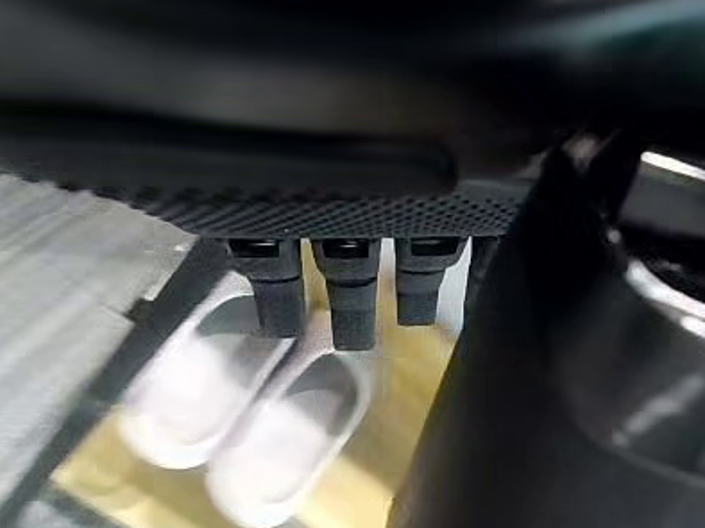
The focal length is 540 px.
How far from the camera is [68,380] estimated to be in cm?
66.9

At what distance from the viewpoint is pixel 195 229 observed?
0.096 meters

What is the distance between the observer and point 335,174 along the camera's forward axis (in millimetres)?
67

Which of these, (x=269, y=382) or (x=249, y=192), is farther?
(x=269, y=382)

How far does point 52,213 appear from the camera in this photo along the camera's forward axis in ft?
2.589

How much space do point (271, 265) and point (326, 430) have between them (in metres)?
0.391

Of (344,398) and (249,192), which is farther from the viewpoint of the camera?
(344,398)

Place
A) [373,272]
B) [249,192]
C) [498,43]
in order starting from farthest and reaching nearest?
[373,272] > [249,192] > [498,43]

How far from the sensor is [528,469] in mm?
59

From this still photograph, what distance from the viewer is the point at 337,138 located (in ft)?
0.204

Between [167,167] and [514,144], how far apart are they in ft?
0.132

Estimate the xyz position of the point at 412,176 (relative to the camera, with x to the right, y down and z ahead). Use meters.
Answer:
(0.007, -0.011, 0.067)

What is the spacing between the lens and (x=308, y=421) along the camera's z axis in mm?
488

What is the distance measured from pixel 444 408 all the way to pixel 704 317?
3.6 centimetres

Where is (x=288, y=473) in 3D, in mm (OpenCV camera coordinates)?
(-54, 180, 458)

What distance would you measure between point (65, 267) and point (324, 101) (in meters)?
0.788

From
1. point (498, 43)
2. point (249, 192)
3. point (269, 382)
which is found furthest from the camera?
point (269, 382)

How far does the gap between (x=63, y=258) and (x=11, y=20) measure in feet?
2.577

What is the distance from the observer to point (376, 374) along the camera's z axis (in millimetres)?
559

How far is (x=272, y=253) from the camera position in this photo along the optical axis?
129 millimetres

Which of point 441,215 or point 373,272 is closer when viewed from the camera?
point 441,215

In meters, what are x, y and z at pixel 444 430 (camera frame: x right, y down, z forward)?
(0.012, 0.023, 0.071)
